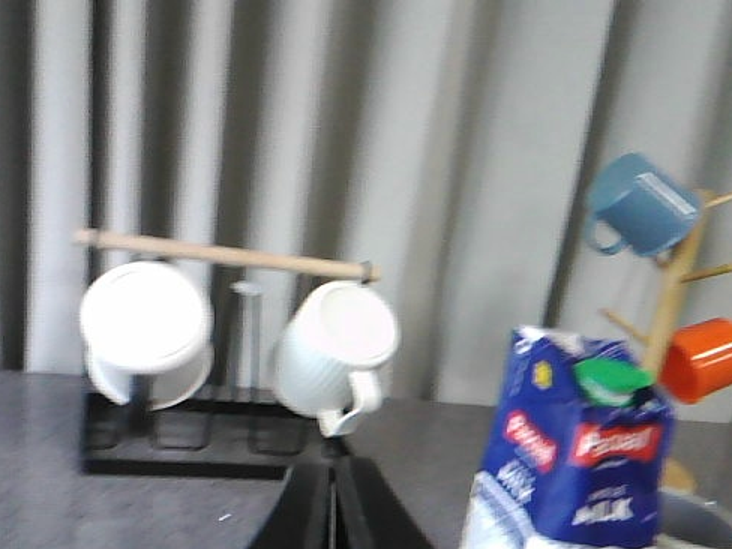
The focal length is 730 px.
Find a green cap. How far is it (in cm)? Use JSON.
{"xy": [609, 383], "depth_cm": 35.2}
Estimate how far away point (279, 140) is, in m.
0.691
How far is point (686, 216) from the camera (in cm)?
64.6
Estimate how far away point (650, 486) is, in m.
0.364
